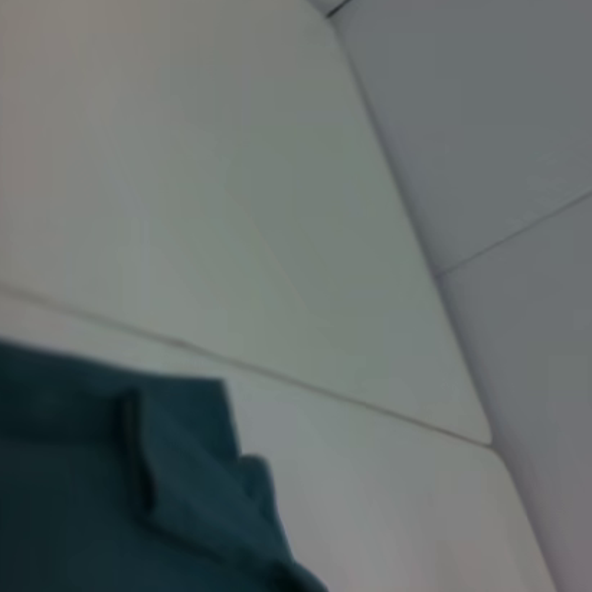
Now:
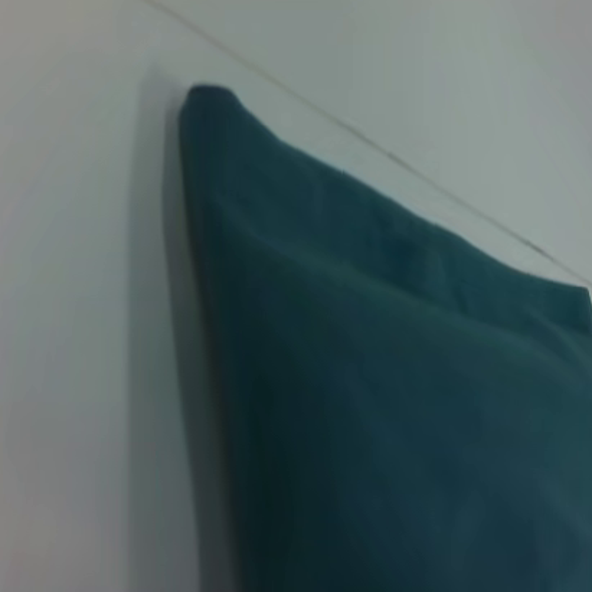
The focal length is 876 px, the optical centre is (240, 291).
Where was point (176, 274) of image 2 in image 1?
out of view
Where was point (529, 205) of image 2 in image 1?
[174, 305]
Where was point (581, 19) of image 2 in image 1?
[244, 106]
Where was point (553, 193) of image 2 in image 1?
[203, 287]
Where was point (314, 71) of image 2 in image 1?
out of view
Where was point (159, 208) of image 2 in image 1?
out of view
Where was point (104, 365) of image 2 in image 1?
out of view
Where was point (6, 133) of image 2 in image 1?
out of view
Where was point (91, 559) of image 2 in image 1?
out of view
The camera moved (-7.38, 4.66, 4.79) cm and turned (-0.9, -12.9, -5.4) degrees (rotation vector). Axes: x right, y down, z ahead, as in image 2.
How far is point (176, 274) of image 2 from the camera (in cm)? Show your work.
Match in image 1: out of view, so can't triangulate
Depth ≈ 25.4 cm
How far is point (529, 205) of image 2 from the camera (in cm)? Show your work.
Match in image 1: (174, 305)
Lens distortion: small
Corrected for the turn = (174, 305) rotated by (0.9, 12.9, 5.4) degrees = (372, 294)
Parallax in x = 372 - 529 = -157 px
Pixels from centre = 372 - 240 = 132 px
Depth = (focal length × move right - pixels from centre × move ahead) / parallax = (876 × (-7.38) - 132 × 4.79) / (-157) = (-6464.88 - 632.28) / (-157) = -7097.16 / (-157) = 45.2 cm
